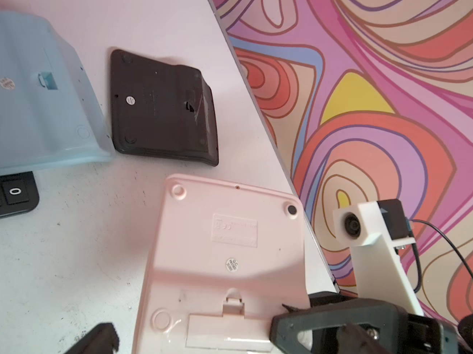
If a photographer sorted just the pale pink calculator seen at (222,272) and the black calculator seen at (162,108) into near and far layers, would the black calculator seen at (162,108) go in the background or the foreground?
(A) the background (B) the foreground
A

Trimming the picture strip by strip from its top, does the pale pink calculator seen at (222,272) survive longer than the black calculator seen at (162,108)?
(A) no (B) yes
B

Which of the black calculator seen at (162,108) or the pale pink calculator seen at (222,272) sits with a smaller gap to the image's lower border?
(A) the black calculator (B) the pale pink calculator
B

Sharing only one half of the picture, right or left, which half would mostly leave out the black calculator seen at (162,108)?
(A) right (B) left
A

